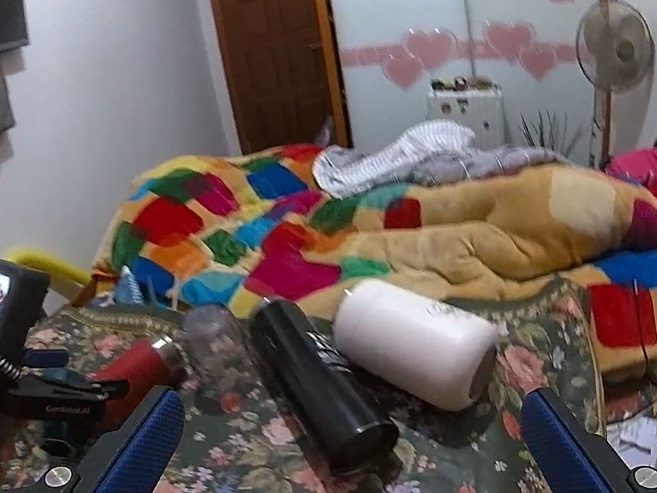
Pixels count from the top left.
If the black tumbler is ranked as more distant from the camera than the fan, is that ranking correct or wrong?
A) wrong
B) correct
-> A
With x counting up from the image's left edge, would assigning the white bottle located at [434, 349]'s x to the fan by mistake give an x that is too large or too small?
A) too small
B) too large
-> A
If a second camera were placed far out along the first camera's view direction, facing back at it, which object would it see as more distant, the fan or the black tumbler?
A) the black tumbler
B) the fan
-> A
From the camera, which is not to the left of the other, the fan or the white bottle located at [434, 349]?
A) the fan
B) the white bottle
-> A
